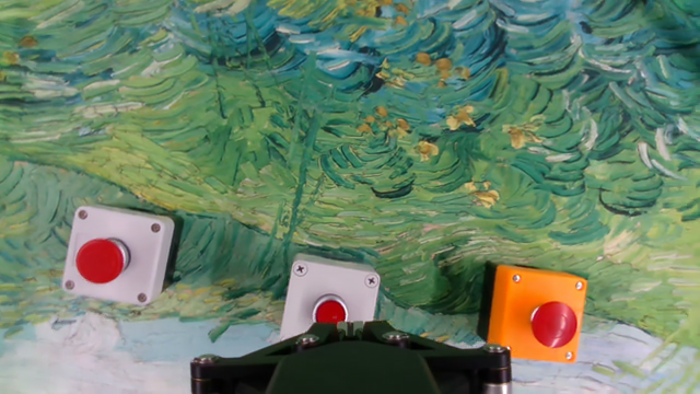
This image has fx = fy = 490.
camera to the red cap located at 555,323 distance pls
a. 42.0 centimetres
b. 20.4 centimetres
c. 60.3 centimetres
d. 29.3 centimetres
a. 42.0 centimetres
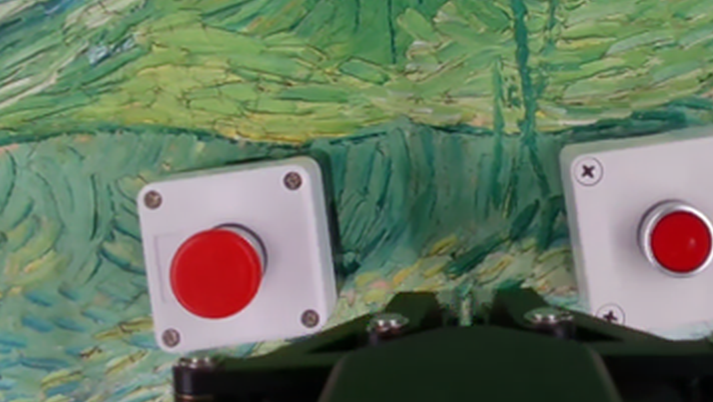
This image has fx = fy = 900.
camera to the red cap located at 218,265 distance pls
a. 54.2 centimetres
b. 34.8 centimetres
b. 34.8 centimetres
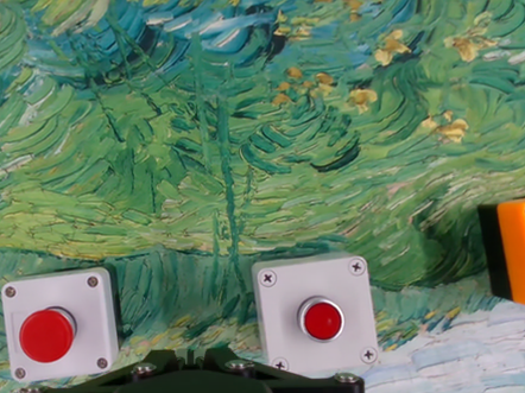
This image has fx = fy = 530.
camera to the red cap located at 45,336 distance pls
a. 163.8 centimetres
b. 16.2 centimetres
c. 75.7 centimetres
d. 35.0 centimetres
d. 35.0 centimetres
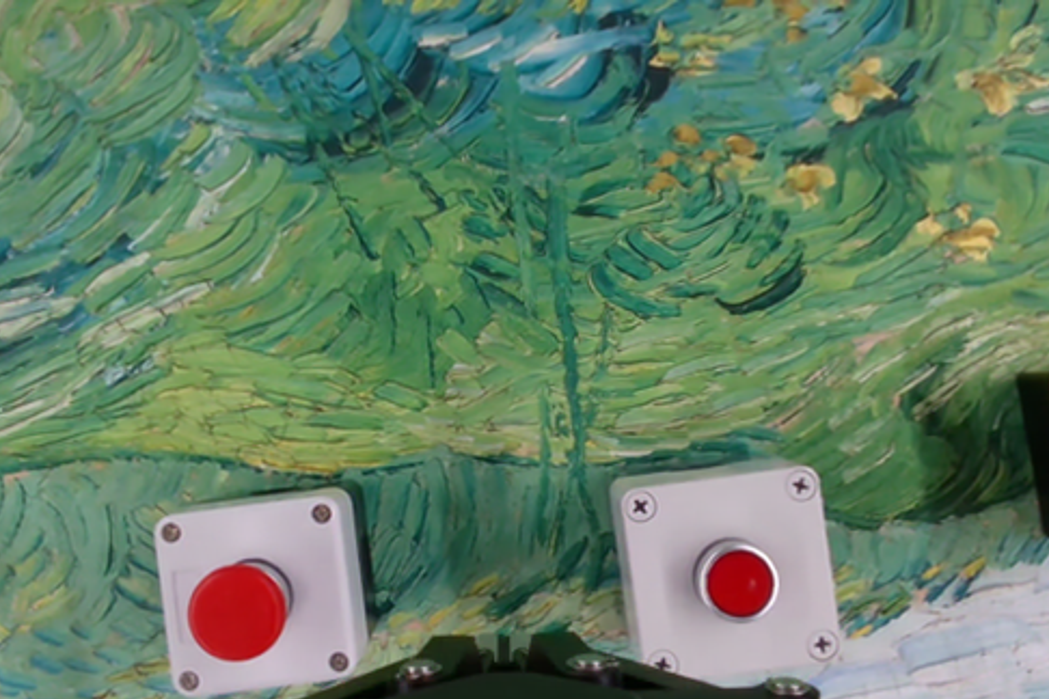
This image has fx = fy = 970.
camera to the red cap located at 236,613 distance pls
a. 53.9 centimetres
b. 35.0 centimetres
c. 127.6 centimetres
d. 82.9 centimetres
b. 35.0 centimetres
